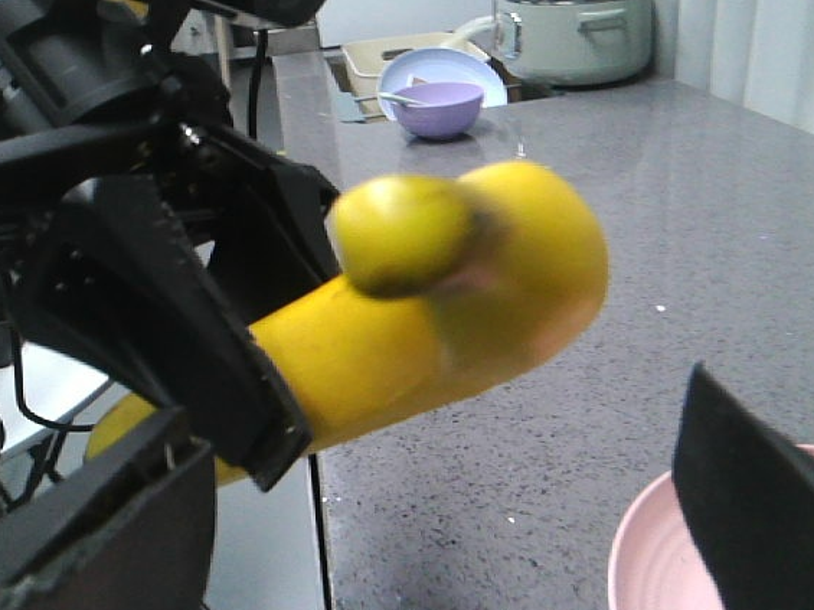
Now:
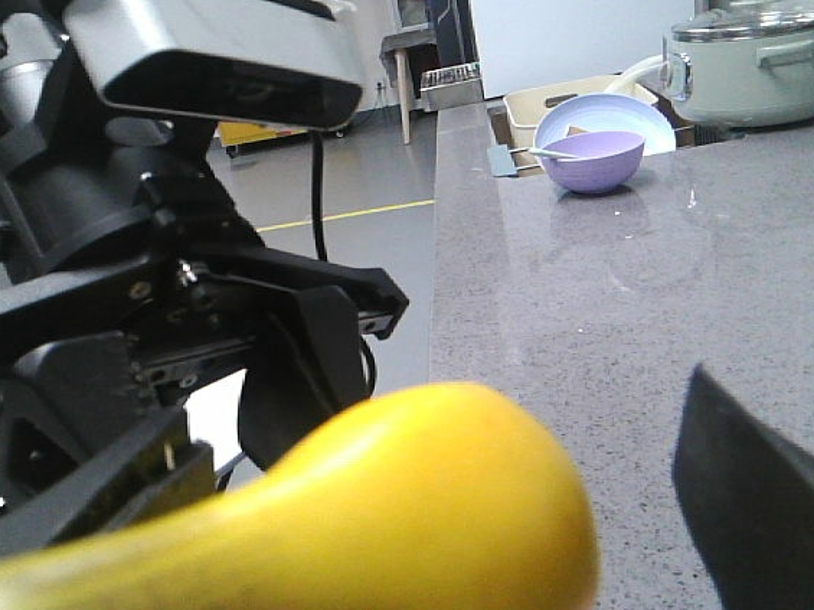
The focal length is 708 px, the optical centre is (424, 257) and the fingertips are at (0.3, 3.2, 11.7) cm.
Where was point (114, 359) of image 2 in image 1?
[148, 197]
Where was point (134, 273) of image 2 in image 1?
[142, 132]
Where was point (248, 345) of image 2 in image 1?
[219, 215]
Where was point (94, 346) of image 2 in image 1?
[131, 185]
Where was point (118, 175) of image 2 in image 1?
[113, 46]
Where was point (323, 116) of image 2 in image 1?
[290, 14]
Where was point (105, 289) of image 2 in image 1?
[118, 143]
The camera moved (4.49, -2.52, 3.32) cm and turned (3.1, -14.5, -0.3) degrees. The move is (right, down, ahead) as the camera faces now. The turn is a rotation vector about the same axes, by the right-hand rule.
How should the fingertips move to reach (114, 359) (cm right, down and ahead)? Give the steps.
In image 1: (148, 197)
Lens distortion: small
With the camera's turn undone = (148, 197) rotated by (-3.1, 14.5, 0.3) degrees = (340, 237)
Shift in x = 340 - 114 = 226 px
Pixels from centre = 340 - 424 = -84 px
Depth = (focal length * move right - pixels from centre * move ahead) / shift = (708 * 4.49 - (-84) * 3.32) / 226 = (3178.92 - (-278.88)) / 226 = 3457.8 / 226 = 15.3 cm
Right of the camera = (x - centre x) * depth / focal length = (114 - 424) * 15.3 / 708 = -6.7 cm
Down from the camera = (y - centre y) * depth / focal length = (359 - 257) * 15.3 / 708 = 2.2 cm
Offset = (right, down, depth) - fingertips = (-6.7, 2.2, 15.3) - (0.3, 3.2, 11.7) = (-7.0, -1.0, 3.6) cm
Would closing now pinch that exact spot? no
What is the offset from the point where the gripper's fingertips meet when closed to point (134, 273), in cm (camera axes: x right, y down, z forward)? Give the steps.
In image 1: (142, 132)
Lens distortion: small
With the camera's turn undone = (142, 132) rotated by (-3.1, 14.5, 0.3) degrees = (336, 177)
Shift in x = 336 - 134 = 202 px
Pixels from centre = 336 - 424 = -88 px
Depth = (focal length * move right - pixels from centre * move ahead) / shift = (708 * 4.49 - (-88) * 3.32) / 202 = (3178.92 - (-292.16)) / 202 = 3471.08 / 202 = 17.2 cm
Right of the camera = (x - centre x) * depth / focal length = (134 - 424) * 17.2 / 708 = -7.0 cm
Down from the camera = (y - centre y) * depth / focal length = (273 - 257) * 17.2 / 708 = 0.4 cm
Offset = (right, down, depth) - fingertips = (-7.0, 0.4, 17.2) - (0.3, 3.2, 11.7) = (-7.3, -2.8, 5.5) cm
Would closing now pinch that exact spot? no
